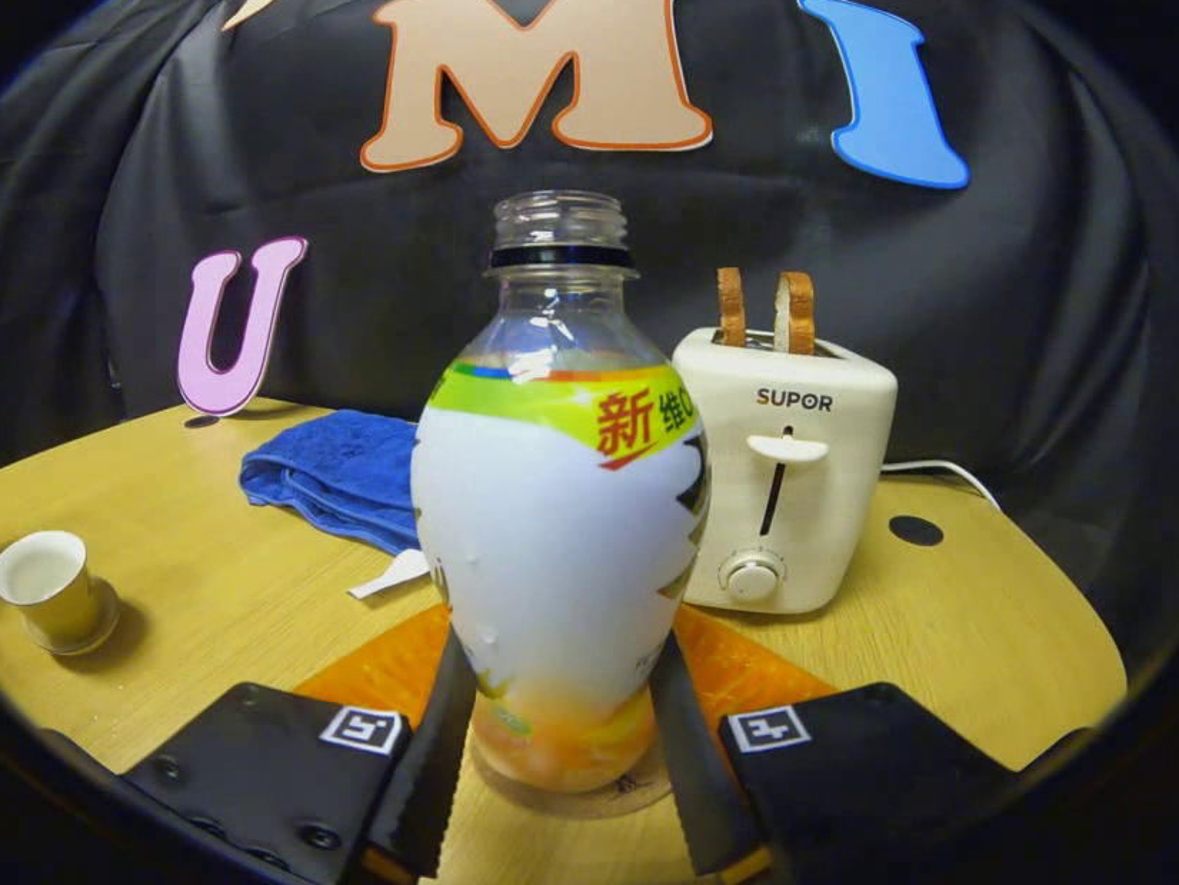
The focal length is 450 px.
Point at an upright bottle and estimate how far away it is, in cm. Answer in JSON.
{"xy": [559, 536], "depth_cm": 7.0}
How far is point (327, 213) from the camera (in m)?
0.487
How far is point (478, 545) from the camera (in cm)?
7.5
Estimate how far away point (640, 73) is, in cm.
32.6
